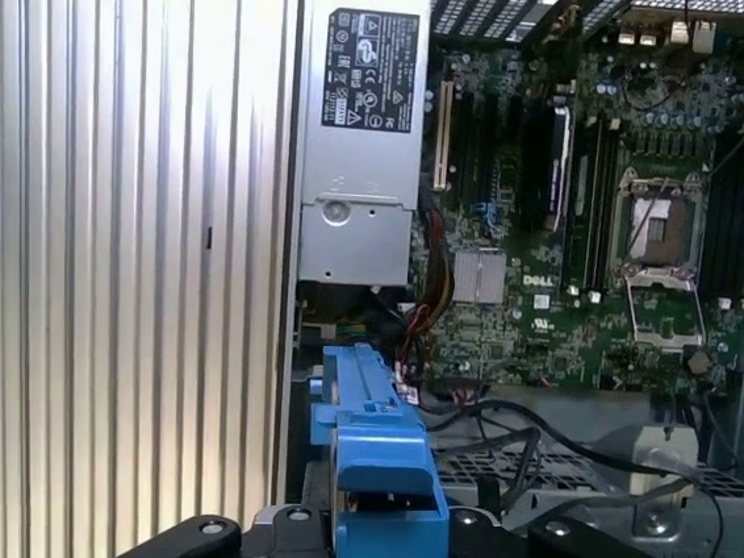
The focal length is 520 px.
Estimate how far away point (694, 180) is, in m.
0.446
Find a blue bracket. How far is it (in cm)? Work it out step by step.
Location: (392, 553)
Edges: (337, 490), (435, 471)
Apparent span = sqrt((435 - 337)**2 + (490 - 471)**2) = 100 px
True span ~ 2.0 cm
Distance = focal length * true span / apparent span = 520 * 2.0 / 100 = 10.4 cm
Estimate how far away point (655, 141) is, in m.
0.437
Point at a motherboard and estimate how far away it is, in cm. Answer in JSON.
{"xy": [584, 161], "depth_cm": 43.0}
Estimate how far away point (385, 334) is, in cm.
39.6
